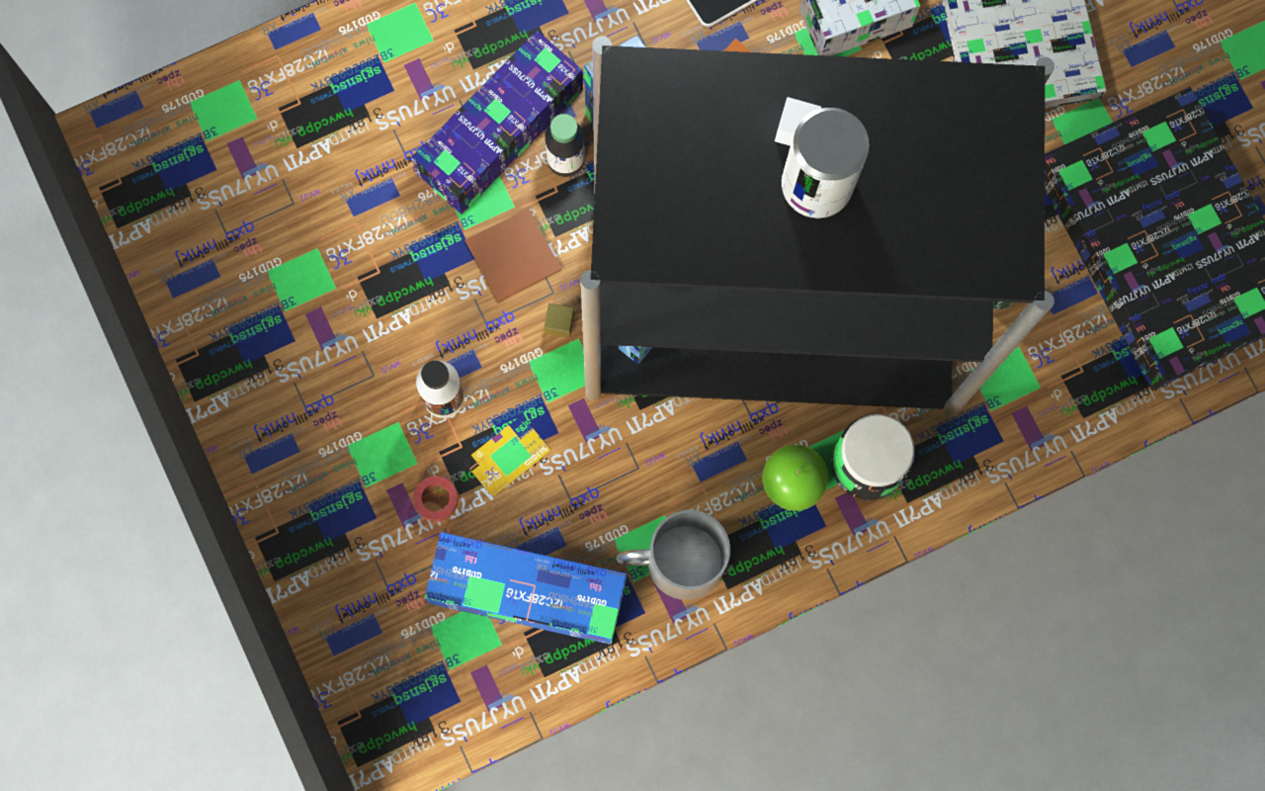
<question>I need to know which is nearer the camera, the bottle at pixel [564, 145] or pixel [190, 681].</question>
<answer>The bottle at pixel [564, 145] is nearer.</answer>
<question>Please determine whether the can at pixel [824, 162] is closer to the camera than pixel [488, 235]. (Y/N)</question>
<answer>Y</answer>
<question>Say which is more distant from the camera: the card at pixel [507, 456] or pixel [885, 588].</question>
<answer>Pixel [885, 588] lies farther out.</answer>
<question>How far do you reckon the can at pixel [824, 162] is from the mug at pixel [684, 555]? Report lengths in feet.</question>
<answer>Approximately 2.3 ft.</answer>
